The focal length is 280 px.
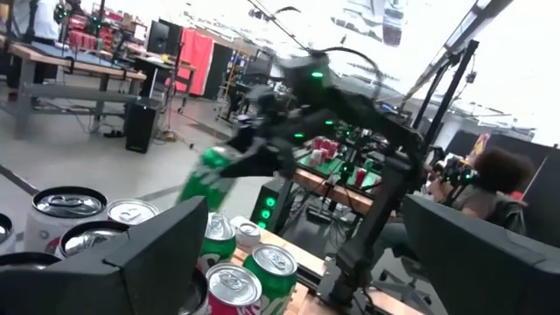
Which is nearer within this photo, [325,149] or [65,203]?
[65,203]

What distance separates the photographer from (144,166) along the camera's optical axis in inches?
120.41

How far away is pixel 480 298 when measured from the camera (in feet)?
0.23

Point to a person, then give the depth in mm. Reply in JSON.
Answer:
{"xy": [490, 176], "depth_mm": 1618}

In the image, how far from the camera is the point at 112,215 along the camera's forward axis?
289mm

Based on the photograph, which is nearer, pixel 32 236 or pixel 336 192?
pixel 32 236

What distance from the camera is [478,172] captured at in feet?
5.38

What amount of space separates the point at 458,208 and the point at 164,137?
3.66 metres

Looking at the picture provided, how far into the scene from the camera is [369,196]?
5.954 ft

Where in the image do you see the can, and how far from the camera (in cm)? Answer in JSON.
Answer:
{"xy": [206, 179], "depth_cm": 39.3}

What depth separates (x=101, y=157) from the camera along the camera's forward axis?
9.451 ft

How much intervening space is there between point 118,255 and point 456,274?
0.287 feet

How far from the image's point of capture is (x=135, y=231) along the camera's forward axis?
74 millimetres

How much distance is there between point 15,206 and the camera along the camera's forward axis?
71.09 inches

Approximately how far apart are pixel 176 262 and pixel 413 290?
2.53 meters

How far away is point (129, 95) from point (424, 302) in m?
3.84

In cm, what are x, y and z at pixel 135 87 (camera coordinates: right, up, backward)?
(-197.2, 96.8, -379.0)

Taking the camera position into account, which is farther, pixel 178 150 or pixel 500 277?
pixel 178 150

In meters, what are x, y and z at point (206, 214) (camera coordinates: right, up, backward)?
(-0.029, -0.021, -0.107)
